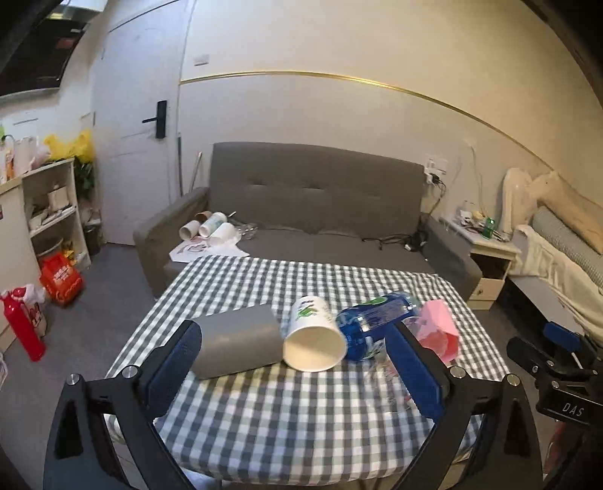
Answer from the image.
the white paper cup near [315, 344] observed depth = 25.1 cm
width (the white paper cup near [315, 344]) = 5.8 cm
depth of the blue bottle = 24.4 cm
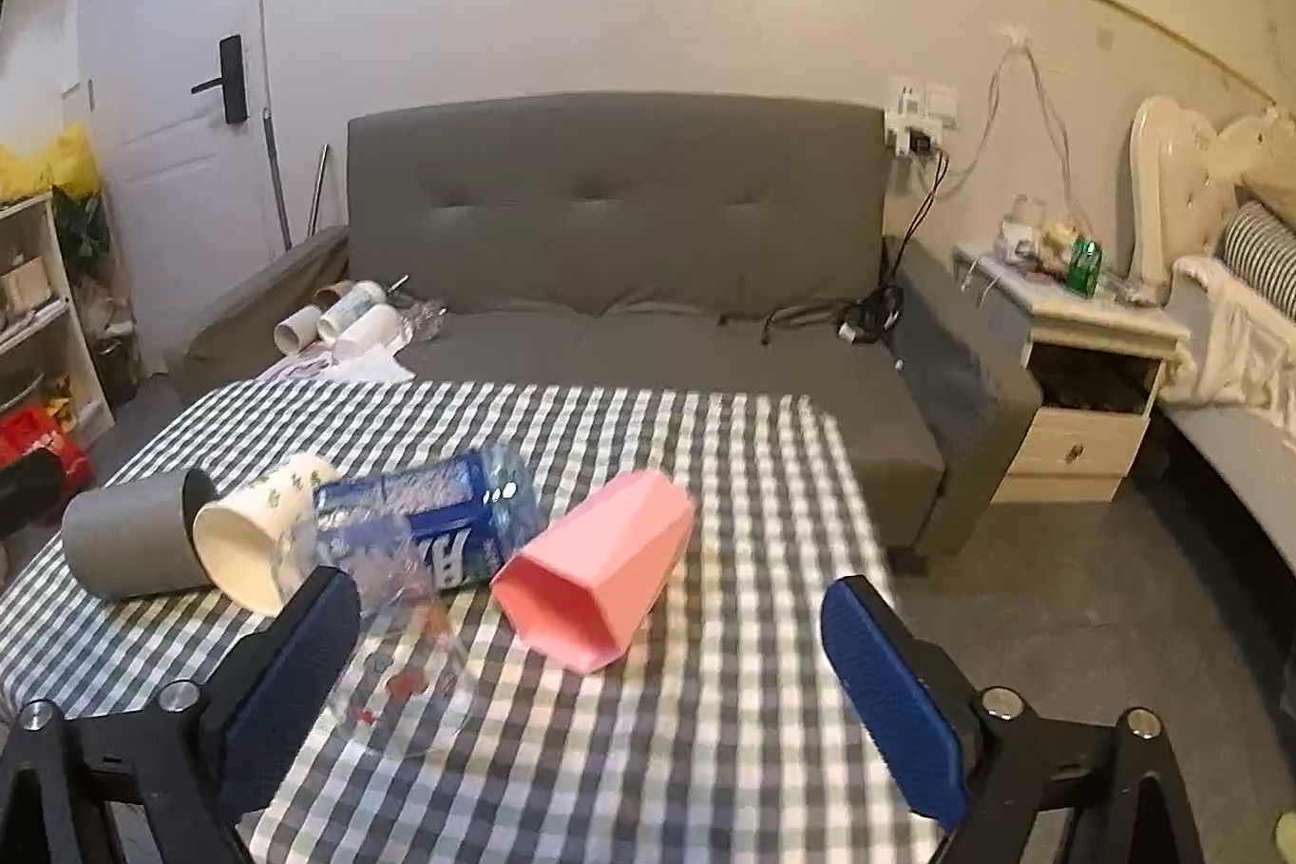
the pink cup near [584, 584] observed depth = 22.2 cm
width (the pink cup near [584, 584]) = 5.6 cm
depth of the white paper cup near [379, 326] = 106.6 cm
